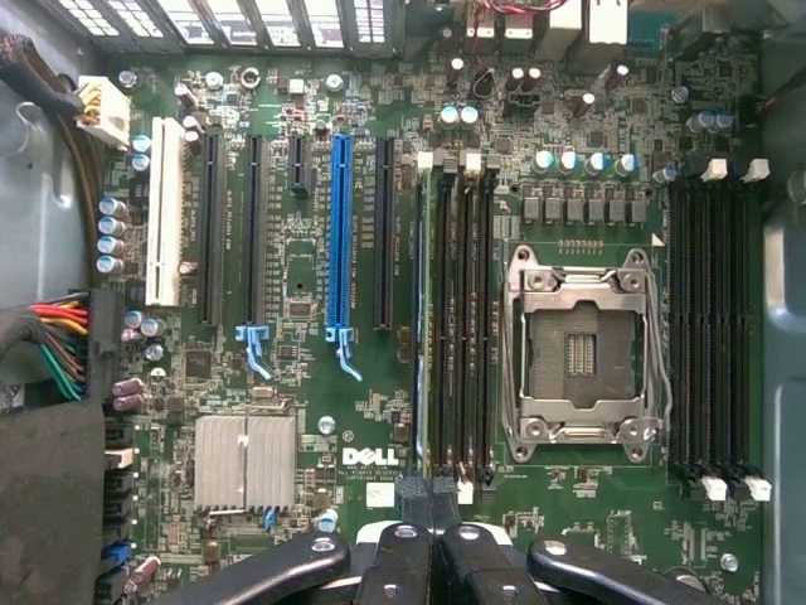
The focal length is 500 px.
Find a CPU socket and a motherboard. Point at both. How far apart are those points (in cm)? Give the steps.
CPU socket: at (577, 345), depth ≈ 24.1 cm
Motherboard: at (416, 265), depth ≈ 24.2 cm
Gap across the image ≈ 8.8 cm
Depth gap = 24.2 - 24.1 = 0.1 cm
Straight-line distance = sqrt(gap across the image^2 + depth gap^2) = sqrt(8.8^2 + 0.1^2) = 8.8 cm
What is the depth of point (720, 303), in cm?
24.3
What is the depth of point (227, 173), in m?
0.243
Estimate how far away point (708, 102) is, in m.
0.249
